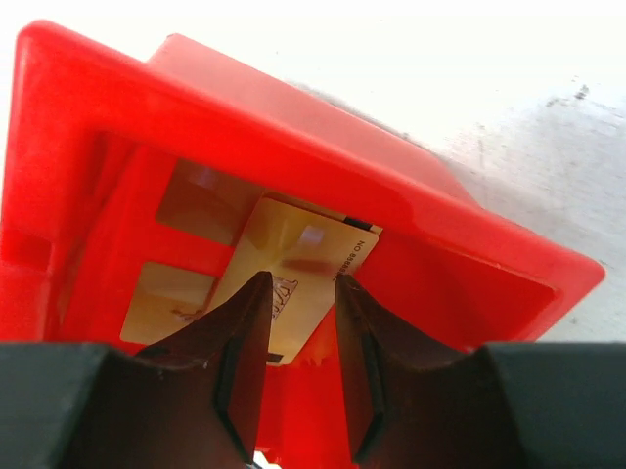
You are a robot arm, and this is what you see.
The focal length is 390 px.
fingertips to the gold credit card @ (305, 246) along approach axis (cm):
1.3
